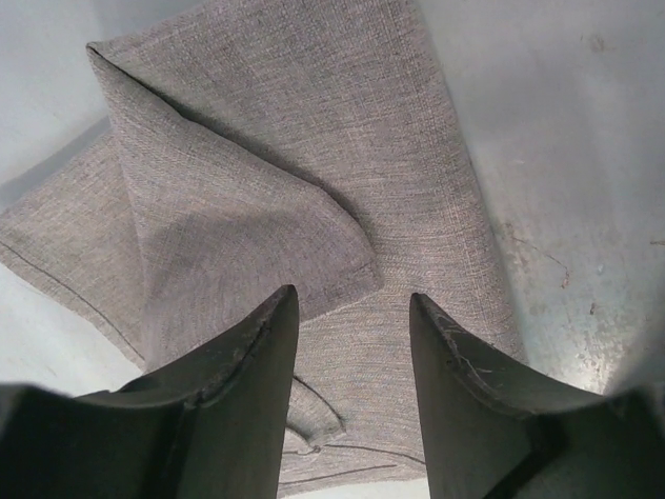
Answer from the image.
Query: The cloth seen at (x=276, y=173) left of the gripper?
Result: Yes.
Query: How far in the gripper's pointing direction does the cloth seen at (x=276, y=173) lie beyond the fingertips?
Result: 54 mm.
